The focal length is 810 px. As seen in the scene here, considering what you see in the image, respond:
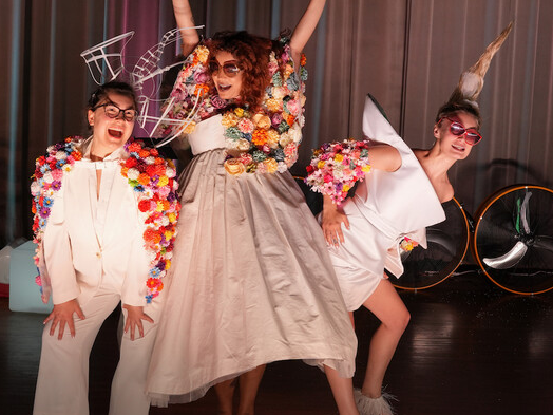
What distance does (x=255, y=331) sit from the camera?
2.76 m

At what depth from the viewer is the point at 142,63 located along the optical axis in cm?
605

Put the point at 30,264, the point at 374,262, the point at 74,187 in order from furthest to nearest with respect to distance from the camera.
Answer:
the point at 30,264 → the point at 374,262 → the point at 74,187

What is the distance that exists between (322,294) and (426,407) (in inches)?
39.2

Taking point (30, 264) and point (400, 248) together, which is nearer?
point (400, 248)

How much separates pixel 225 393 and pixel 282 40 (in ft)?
4.61

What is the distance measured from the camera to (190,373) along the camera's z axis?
277 centimetres

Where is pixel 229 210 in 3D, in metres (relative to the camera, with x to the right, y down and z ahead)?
(-0.17, 0.01, 2.92)

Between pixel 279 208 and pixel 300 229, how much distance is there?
4.3 inches

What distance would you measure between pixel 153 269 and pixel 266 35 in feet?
13.1

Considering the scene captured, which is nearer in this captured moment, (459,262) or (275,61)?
(275,61)

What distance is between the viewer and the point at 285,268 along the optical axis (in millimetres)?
2862

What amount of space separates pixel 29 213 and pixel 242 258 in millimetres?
3999

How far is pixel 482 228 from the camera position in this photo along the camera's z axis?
20.0 feet

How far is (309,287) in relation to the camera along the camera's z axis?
9.36ft

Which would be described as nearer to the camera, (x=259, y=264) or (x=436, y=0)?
(x=259, y=264)

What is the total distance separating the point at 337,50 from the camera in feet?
21.4

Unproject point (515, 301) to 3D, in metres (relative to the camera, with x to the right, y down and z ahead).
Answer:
(1.63, 0.64, 5.64)

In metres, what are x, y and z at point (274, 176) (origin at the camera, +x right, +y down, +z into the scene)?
(-0.01, -0.12, 3.10)

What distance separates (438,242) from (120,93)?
3.75 meters

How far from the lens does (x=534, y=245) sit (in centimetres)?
613

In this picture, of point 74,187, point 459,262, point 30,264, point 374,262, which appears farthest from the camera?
point 459,262

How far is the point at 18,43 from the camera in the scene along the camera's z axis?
20.6 feet
